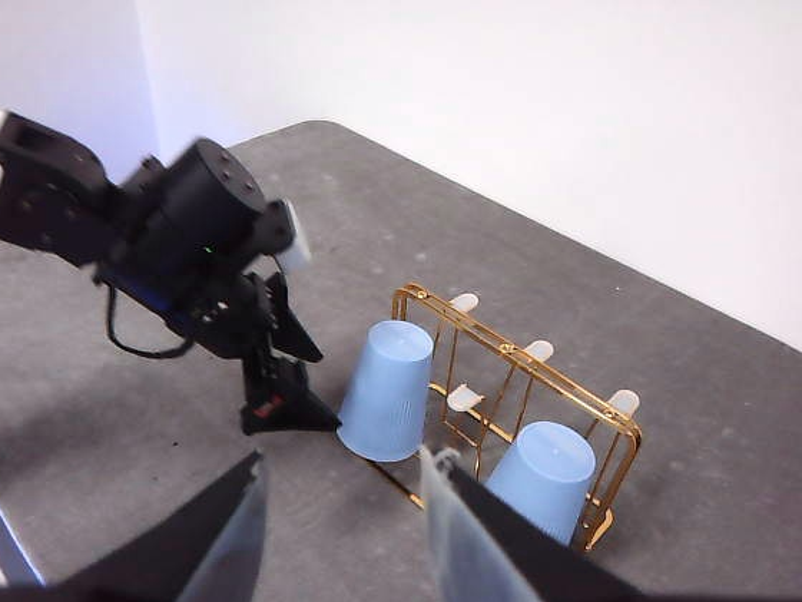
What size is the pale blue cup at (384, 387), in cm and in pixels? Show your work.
True size ≈ 12.6 cm
Opposite edges: (376, 461), (393, 320)
Size in pixels = √((393 - 376)² + (461 - 320)²) = 142 px
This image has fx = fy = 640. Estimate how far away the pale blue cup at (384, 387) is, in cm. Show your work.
Distance = focal length · true size / size in pixels = 640 · 12.6 / 142 = 56.8 cm
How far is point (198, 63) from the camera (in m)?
1.33
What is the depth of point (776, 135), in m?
0.69
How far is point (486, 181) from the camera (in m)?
0.99
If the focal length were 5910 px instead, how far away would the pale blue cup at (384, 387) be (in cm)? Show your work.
Distance = focal length · true size / size in pixels = 5910 · 12.6 / 142 = 524.4 cm
